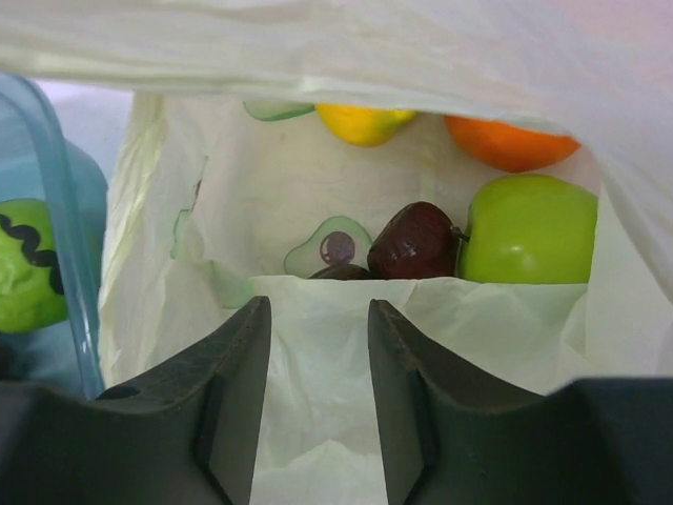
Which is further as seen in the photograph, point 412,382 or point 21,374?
point 21,374

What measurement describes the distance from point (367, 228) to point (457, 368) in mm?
199

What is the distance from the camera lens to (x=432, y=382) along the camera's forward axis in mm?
79

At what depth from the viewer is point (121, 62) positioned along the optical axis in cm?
12.0

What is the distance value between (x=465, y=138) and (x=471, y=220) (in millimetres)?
48

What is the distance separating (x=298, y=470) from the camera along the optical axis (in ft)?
0.661

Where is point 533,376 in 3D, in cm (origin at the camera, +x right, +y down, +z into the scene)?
(8.6, 5.4, 19.9)

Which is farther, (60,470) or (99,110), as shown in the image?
(99,110)

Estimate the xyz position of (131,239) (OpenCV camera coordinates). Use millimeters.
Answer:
(-72, -5, 159)

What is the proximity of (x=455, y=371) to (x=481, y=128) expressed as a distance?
179 mm

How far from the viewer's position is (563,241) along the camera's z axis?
0.651 ft

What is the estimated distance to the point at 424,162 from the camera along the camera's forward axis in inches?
10.94

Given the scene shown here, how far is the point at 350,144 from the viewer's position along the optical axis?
11.37 inches

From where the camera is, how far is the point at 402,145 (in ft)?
0.923

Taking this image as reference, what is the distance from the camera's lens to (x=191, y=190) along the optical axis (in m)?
0.211

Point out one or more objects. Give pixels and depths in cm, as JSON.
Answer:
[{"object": "plastic bag", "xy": [474, 337], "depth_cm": 20.3}]

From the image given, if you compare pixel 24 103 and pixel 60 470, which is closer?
pixel 60 470

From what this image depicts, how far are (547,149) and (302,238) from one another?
0.486ft
